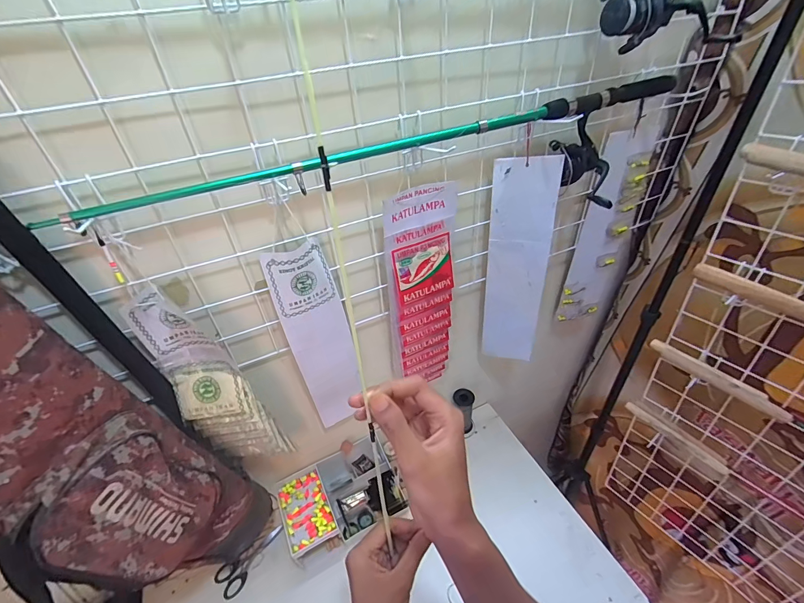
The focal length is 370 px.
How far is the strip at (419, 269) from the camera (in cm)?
61.8
